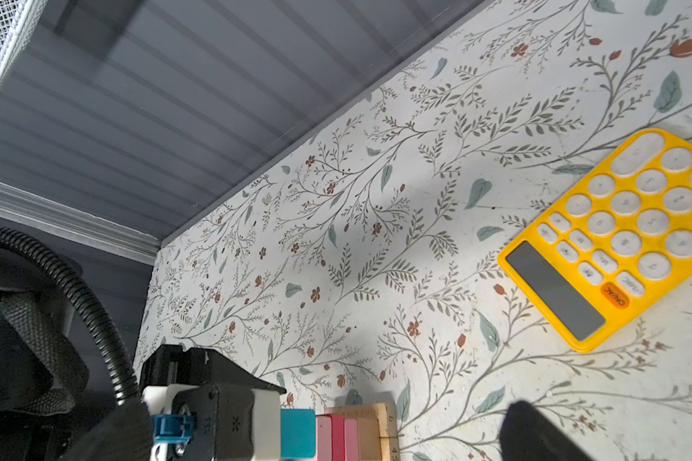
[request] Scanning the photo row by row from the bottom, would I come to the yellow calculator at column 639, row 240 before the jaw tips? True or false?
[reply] False.
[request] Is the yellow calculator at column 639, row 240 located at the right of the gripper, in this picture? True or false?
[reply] True.
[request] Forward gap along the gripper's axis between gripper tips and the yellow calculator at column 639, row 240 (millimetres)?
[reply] Looks like 148 millimetres.
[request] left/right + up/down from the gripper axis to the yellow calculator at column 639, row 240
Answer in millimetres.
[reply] The gripper should go 204 millimetres to the right and 47 millimetres down.
